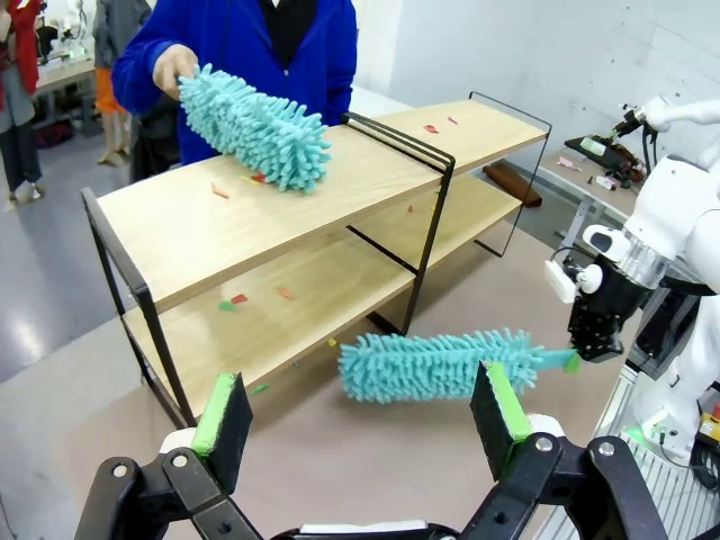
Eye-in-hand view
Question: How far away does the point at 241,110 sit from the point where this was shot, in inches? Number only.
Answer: 17.0

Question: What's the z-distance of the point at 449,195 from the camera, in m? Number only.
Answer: 0.849

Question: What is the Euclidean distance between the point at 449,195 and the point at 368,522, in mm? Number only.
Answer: 651

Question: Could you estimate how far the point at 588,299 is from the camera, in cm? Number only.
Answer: 49.0

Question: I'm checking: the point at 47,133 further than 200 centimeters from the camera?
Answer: Yes

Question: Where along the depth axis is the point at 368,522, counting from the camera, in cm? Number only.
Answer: 48.8

